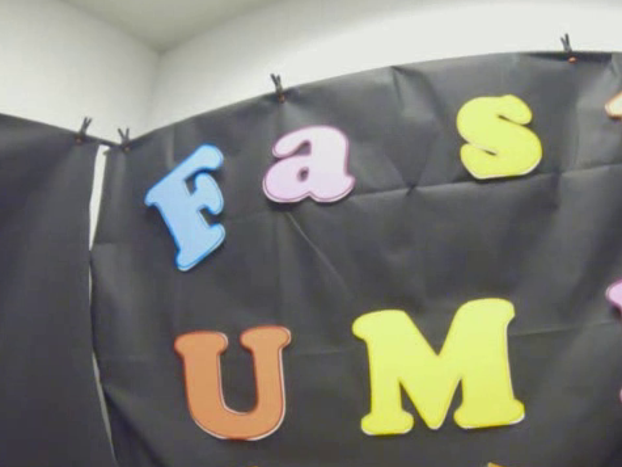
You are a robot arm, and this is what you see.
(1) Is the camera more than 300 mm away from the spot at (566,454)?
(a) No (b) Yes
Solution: (b) Yes
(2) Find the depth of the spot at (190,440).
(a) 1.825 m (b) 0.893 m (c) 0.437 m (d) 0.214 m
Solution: (b) 0.893 m
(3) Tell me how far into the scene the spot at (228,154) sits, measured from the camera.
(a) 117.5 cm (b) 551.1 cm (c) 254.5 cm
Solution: (a) 117.5 cm
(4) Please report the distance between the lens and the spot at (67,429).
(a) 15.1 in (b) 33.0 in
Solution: (b) 33.0 in
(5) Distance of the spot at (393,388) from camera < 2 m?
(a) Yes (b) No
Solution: (a) Yes
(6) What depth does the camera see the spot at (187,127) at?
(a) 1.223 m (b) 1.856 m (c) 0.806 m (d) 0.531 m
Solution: (a) 1.223 m
